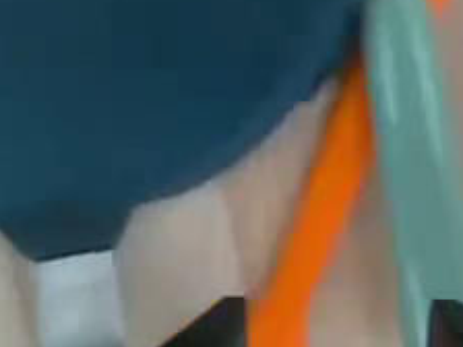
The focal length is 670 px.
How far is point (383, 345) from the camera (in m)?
0.161
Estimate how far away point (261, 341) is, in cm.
15.0
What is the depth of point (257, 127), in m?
0.136
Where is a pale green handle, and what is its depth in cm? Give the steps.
Pixel: (439, 267)
Opposite edges: (381, 167), (459, 156)
Span in the image = √((459 − 381)² + (167 − 156)²) = 79 px
Actual span ≈ 1.6 cm
Depth = focal length × actual span / span in the image = 670 × 1.6 / 79 = 13.6 cm
